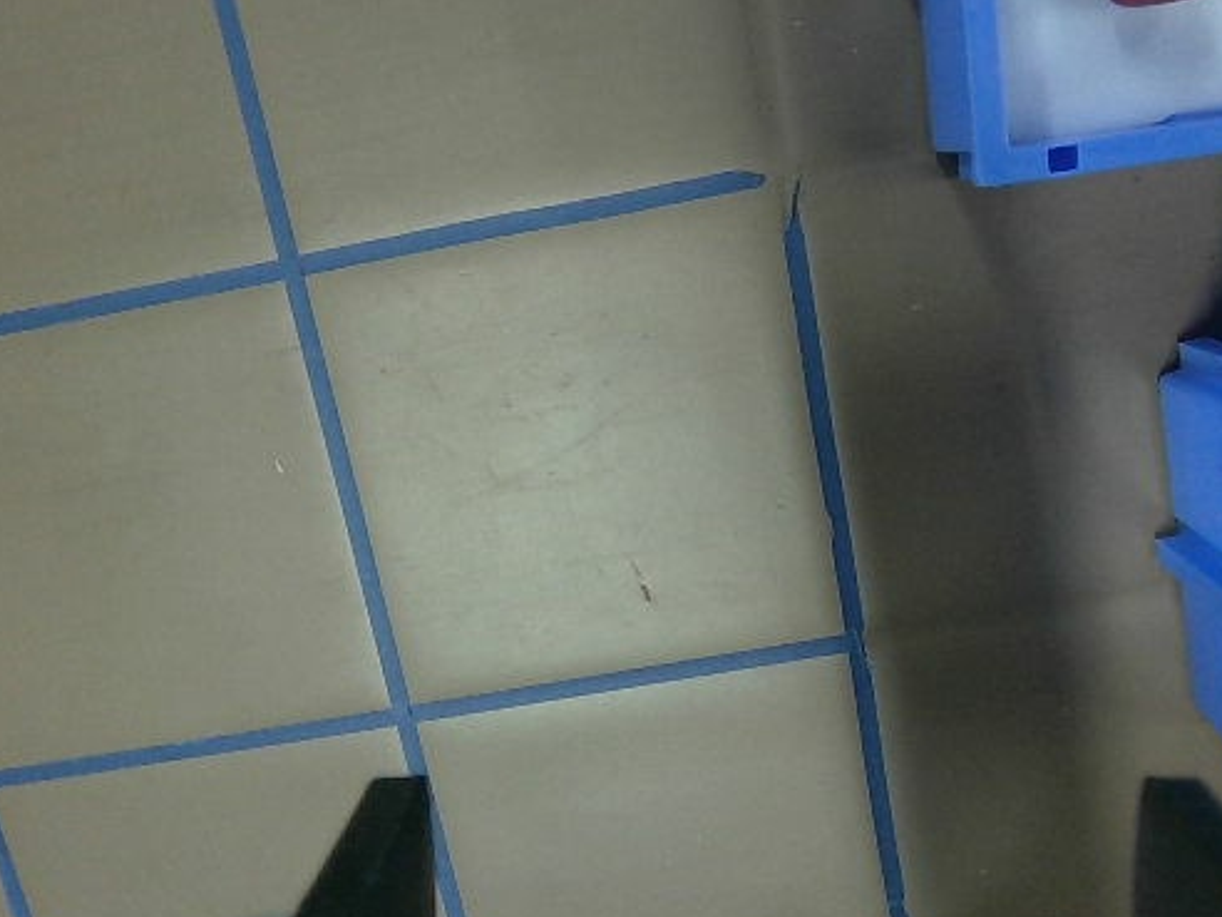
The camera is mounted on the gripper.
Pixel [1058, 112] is 2.5 cm above the table.
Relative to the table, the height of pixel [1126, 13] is 2.4 cm.
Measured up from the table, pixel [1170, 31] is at 2.4 cm.
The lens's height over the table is 55.4 cm.
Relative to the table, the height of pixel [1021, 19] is 2.4 cm.
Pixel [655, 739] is 0.0 cm above the table.
